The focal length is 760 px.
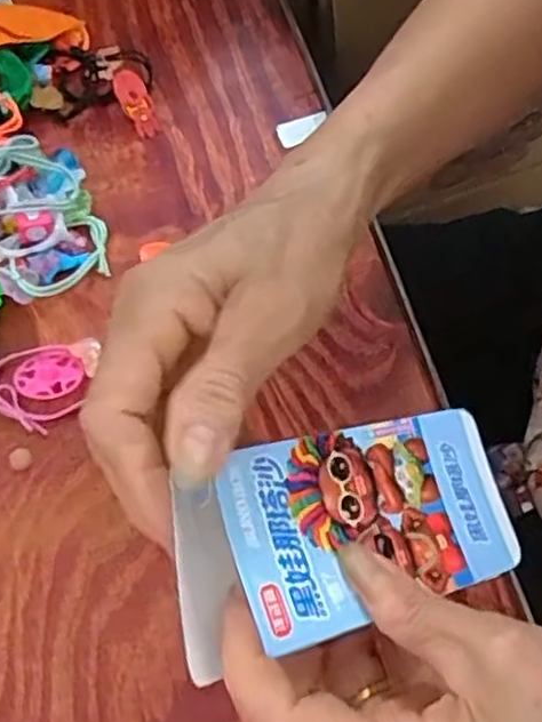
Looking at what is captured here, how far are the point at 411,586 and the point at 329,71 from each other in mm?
373

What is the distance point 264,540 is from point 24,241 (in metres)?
0.233

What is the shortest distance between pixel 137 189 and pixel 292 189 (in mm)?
193

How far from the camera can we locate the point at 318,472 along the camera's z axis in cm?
26.9

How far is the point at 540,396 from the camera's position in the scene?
40.1cm

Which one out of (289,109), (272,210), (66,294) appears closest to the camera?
(272,210)

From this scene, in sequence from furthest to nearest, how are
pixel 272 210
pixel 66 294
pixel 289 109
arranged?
pixel 289 109 > pixel 66 294 > pixel 272 210

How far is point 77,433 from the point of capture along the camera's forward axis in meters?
0.379

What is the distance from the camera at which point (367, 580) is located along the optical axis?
252 millimetres

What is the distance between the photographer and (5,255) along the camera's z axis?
0.399m

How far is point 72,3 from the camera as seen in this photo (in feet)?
1.546

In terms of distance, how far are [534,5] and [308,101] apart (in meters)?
0.161

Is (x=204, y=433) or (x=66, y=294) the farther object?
(x=66, y=294)

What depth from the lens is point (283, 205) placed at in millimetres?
253

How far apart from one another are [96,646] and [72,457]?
0.283 ft

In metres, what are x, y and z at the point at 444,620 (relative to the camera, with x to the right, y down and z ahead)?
(0.054, 0.079, 0.235)

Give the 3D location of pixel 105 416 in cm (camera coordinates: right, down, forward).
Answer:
(-4.9, 1.6, 23.1)

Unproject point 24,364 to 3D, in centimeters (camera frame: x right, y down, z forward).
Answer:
(-12.2, 0.1, 38.6)

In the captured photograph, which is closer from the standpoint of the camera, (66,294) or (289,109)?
(66,294)

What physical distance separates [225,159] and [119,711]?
0.936 feet

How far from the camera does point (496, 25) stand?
0.303 m

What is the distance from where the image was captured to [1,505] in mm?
371

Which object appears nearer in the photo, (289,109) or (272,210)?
(272,210)
